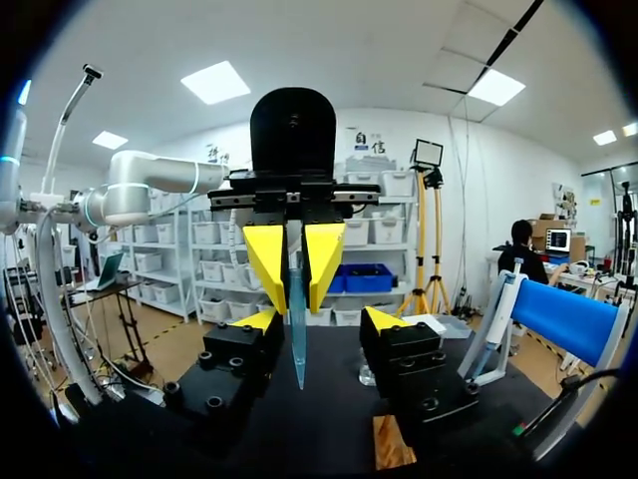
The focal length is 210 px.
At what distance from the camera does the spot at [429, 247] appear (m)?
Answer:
2.20 m
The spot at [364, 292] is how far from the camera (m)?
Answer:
1.78 m
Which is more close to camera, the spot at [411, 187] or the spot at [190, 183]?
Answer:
the spot at [190, 183]
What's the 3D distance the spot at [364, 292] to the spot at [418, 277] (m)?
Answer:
0.49 m
